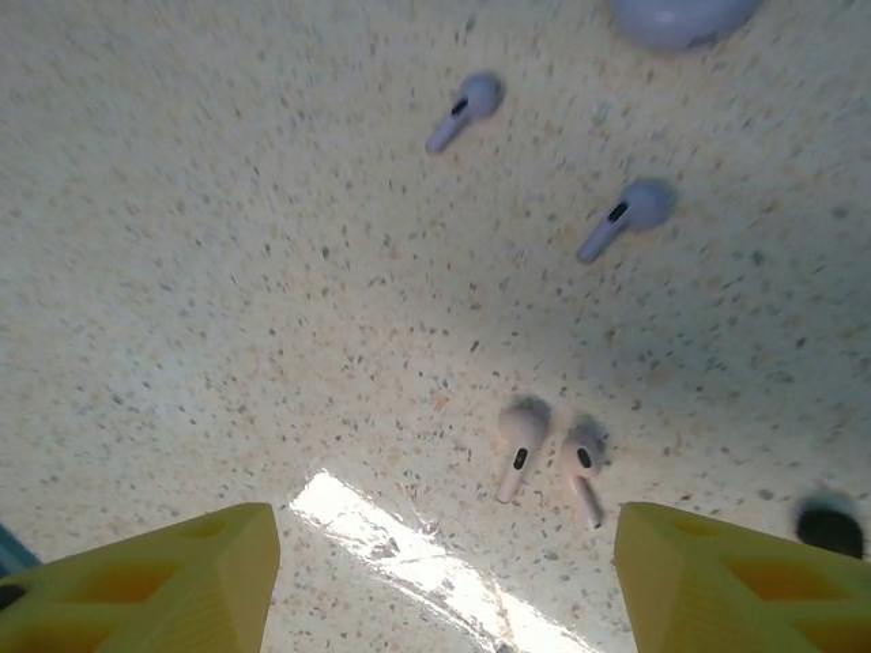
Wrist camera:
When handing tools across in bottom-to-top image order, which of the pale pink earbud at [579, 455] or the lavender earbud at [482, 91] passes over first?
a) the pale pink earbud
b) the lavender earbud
a) the pale pink earbud
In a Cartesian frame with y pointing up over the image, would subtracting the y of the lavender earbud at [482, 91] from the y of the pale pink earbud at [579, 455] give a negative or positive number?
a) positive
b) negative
b) negative
